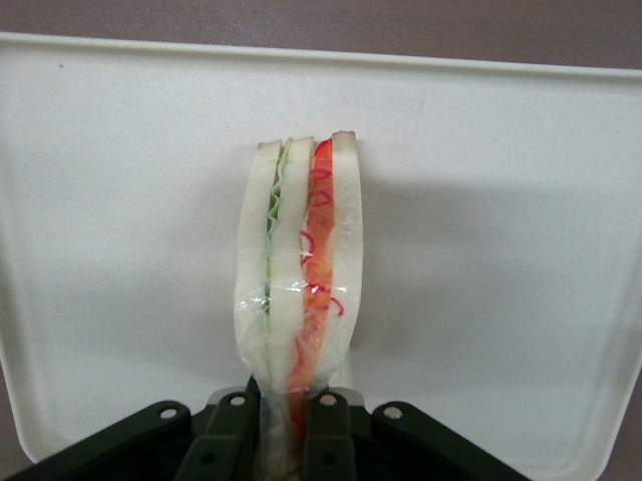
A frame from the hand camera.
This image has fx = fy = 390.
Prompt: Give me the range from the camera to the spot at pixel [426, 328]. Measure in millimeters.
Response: 231 millimeters.

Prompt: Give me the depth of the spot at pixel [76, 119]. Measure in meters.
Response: Depth: 0.197 meters.

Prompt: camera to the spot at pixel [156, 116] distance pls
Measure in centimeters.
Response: The depth is 19.7 centimeters.

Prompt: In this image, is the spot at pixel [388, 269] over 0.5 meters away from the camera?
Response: no

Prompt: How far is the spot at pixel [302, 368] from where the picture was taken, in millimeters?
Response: 129 millimeters.

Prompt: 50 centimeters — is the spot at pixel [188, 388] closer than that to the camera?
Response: yes

